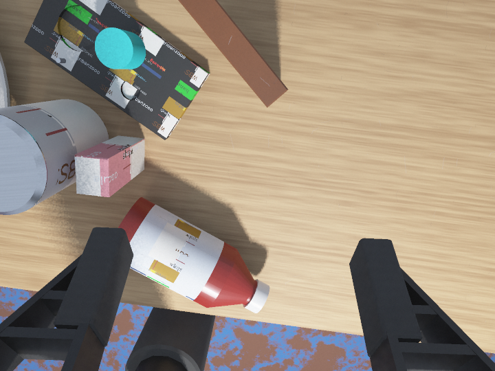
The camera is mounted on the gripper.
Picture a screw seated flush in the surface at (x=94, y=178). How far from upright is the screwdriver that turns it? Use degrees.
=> 0
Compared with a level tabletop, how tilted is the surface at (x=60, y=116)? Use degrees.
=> 90
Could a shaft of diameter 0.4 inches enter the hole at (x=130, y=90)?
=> Yes.
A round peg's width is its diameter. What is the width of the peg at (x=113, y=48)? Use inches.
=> 1.2
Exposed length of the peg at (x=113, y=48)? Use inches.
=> 1.2
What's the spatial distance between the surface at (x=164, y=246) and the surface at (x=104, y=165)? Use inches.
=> 3.5
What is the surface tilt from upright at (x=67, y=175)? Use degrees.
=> 0
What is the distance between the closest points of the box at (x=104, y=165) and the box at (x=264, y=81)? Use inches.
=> 4.6
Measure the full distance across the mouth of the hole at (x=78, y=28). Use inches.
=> 1.4
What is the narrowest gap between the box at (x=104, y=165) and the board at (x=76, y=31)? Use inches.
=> 0.5
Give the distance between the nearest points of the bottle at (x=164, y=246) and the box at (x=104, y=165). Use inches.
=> 0.8
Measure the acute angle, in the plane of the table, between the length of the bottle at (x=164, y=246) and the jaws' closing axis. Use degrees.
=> 28
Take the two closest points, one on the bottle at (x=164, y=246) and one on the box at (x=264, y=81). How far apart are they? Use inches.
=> 5.5
